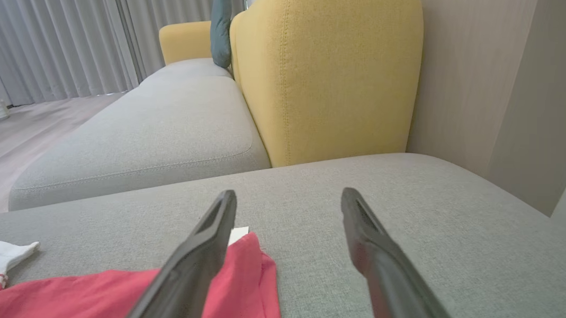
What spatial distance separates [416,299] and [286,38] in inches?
18.60

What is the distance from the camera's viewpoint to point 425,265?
0.23 meters

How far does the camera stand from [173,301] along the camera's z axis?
0.06 m

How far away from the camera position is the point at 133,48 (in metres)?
3.23

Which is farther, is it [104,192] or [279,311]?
[104,192]

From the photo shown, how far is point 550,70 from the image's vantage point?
381mm

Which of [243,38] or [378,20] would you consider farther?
[243,38]

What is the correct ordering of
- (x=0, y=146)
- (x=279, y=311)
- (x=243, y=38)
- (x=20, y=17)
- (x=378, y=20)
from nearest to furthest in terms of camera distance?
1. (x=279, y=311)
2. (x=378, y=20)
3. (x=243, y=38)
4. (x=0, y=146)
5. (x=20, y=17)

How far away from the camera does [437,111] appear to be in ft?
1.73

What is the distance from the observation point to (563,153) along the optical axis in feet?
1.54

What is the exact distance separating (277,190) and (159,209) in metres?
0.15

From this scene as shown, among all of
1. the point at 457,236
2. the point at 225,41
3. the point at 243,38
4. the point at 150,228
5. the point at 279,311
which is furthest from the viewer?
the point at 225,41

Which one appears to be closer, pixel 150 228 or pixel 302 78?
pixel 150 228

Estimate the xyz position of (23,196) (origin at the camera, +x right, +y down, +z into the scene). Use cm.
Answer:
(-52.4, 7.5, 50.8)

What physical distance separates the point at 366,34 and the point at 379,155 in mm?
215

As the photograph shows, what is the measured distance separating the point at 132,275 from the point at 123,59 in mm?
3740

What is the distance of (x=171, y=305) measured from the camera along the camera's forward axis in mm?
60

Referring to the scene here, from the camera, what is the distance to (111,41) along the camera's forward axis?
314.1cm

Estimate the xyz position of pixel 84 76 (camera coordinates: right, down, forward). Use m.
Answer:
(-2.424, -1.012, 3.225)

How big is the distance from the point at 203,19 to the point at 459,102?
3.48 m

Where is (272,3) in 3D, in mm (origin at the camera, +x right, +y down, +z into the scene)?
(-18, -276, 480)

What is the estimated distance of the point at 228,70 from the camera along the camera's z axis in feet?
6.11

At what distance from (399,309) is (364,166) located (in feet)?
1.24
